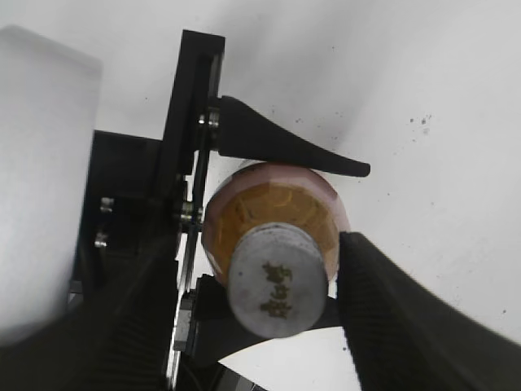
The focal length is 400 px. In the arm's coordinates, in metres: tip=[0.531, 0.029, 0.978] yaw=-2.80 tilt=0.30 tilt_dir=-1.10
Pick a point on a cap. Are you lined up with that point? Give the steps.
Cap: pixel (278, 281)
Going straight down, the gripper lands at: (258, 264)
Offset right in the image ≈ 0.006 m
Offset up in the image ≈ -0.002 m
Image right, in the arm's axes = (cos(yaw), sin(yaw)) = (cos(-2.80), sin(-2.80)) = (-0.942, -0.335)
Image up, in the arm's axes = (-sin(yaw), cos(yaw)) = (0.335, -0.942)
Move = offset right × image right + offset up × image up = 0.006 × (-0.942, -0.335) + (-0.002) × (0.335, -0.942) = (-0.006, 0.000) m
Goal = tip + move = (0.531, 0.029) + (-0.006, 0.000) = (0.525, 0.029) m
Length of the move = √((-0.006)² + 0.000²) = 0.006 m
Lined up (within 0.02 m)? 0.006 < 0.02, so yes
